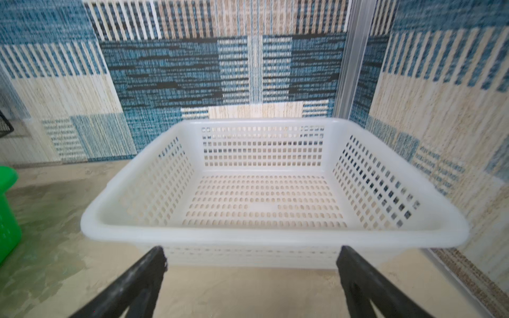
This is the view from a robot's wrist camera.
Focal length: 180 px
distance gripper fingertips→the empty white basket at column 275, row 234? 5.5 centimetres away.
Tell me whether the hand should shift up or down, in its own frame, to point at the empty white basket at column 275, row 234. It's down in the gripper's frame.
